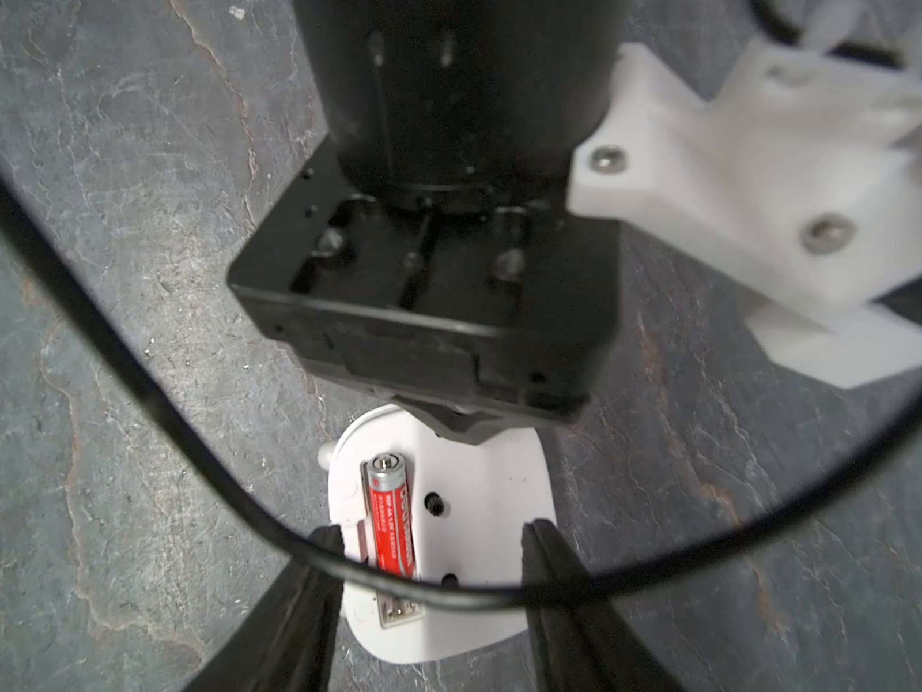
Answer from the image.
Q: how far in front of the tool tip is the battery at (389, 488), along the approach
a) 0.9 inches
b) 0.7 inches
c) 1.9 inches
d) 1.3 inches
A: c)
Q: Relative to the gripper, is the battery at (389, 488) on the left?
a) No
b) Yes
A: b)
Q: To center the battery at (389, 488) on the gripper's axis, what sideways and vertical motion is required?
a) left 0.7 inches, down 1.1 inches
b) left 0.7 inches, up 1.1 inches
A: a)
